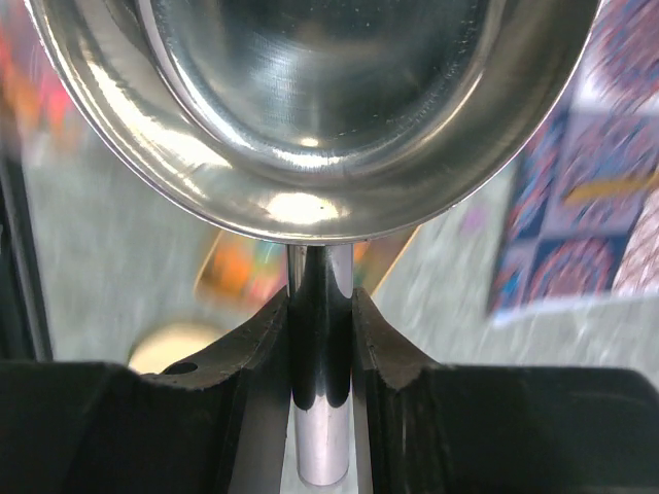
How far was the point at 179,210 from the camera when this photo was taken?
0.903 ft

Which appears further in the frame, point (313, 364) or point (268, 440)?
point (313, 364)

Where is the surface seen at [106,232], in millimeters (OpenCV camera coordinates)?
(-154, -9, 268)

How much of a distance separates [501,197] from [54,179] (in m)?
0.331

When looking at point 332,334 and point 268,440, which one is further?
point 332,334

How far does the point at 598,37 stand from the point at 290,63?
0.322 metres

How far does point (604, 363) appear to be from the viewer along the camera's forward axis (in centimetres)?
48.9

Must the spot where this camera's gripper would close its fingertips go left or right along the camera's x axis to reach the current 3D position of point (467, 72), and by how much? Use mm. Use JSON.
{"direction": "right", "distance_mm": 39}

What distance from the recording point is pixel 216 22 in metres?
0.094

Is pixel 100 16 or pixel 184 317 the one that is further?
pixel 184 317

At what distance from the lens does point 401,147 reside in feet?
0.352

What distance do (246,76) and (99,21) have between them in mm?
33

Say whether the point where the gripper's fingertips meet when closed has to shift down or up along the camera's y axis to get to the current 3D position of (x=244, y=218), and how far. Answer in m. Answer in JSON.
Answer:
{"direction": "up", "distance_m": 0.025}

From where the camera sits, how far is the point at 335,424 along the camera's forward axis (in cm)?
12.4

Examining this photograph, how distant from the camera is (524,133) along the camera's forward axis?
99 mm

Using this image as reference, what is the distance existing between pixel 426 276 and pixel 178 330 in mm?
210

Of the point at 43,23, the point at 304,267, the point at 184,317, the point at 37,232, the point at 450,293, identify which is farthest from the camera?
the point at 450,293

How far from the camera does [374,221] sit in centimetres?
10.5

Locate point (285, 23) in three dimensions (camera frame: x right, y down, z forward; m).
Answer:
(-0.012, -0.052, 0.095)

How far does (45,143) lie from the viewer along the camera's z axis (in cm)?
23.9

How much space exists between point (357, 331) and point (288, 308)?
0.100 ft

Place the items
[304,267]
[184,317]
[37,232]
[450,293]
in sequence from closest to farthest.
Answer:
[304,267] → [37,232] → [184,317] → [450,293]

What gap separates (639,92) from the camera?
34.1 cm

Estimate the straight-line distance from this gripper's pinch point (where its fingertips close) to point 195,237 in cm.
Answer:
16.9

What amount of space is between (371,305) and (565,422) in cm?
9.1

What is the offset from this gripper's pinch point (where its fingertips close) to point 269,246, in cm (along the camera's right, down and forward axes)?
(-4.3, -1.8, 14.0)

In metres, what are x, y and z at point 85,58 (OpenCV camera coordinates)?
(-0.054, -0.041, 0.087)
